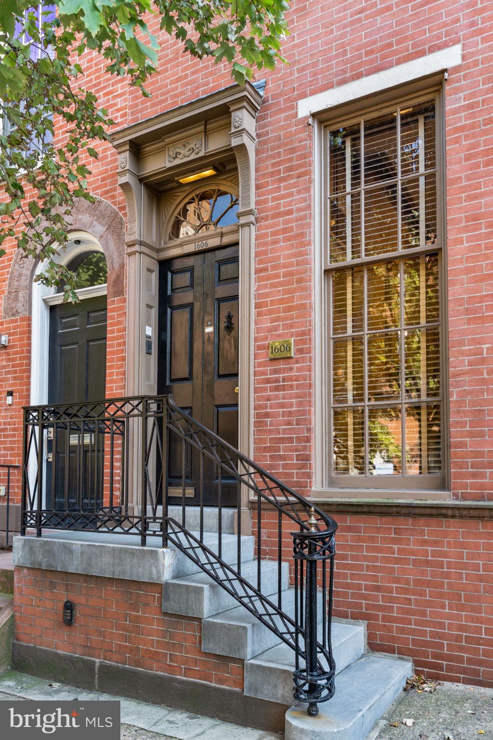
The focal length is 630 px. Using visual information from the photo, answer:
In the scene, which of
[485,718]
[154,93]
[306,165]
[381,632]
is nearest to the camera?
[485,718]

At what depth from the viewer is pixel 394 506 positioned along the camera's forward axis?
4359 millimetres

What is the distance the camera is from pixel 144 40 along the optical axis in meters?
6.34

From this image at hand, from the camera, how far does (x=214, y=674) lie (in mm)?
3775

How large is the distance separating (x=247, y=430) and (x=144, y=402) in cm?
115

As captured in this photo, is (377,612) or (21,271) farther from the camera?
(21,271)

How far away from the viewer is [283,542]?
4887mm

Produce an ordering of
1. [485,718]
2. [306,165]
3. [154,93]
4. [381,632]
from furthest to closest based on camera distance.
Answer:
[154,93] > [306,165] > [381,632] > [485,718]

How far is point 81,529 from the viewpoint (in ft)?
14.8

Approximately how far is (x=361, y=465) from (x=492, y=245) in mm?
1840

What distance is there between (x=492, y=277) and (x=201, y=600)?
282 cm

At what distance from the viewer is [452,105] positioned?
4.51 metres

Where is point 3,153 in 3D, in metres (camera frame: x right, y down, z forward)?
(-1.93, -1.71, 5.00)

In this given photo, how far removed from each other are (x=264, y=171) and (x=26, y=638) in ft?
13.7

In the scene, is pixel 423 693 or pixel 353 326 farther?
pixel 353 326

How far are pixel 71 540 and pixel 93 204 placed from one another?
3.55 meters

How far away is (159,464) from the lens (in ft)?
20.0

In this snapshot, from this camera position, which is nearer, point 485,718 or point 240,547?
point 485,718

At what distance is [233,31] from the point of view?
16.2 ft

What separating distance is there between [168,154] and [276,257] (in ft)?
5.36

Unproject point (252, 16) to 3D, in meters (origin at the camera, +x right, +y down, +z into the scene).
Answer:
(0.04, -2.46, 4.39)

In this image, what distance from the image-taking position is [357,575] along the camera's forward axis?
4.50 metres

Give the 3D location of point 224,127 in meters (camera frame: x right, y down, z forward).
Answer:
(-0.20, -2.16, 5.62)
